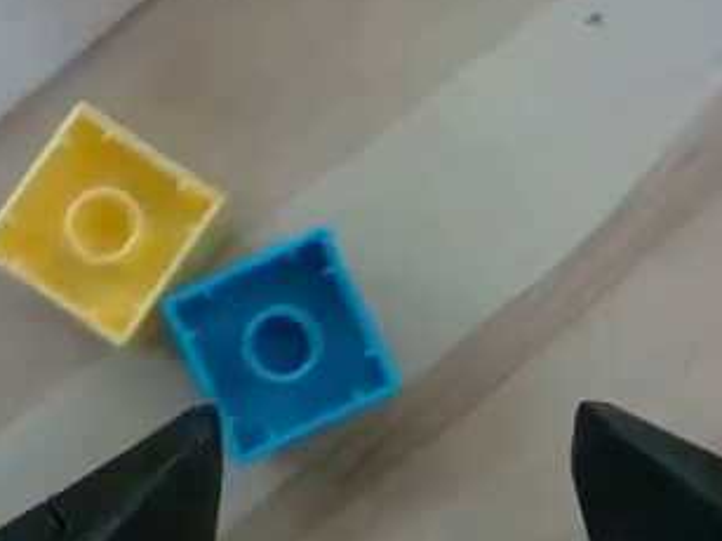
depth order the spot at pixel (464, 473) vs the yellow brick near (97, 222) - farther	the spot at pixel (464, 473)
closest between the spot at pixel (384, 48) and the blue brick near (276, 344)	the blue brick near (276, 344)
camera range to the spot at pixel (650, 321)	6.3 inches
the spot at pixel (264, 532) observed depth	5.9 inches
range the blue brick near (276, 344) to the yellow brick near (97, 222)	1.5 inches
point-to-point distance the spot at pixel (285, 459)–the spot at pixel (212, 8)	3.8 inches
Euclidean the spot at pixel (464, 473)–the spot at pixel (650, 321)	2.0 inches
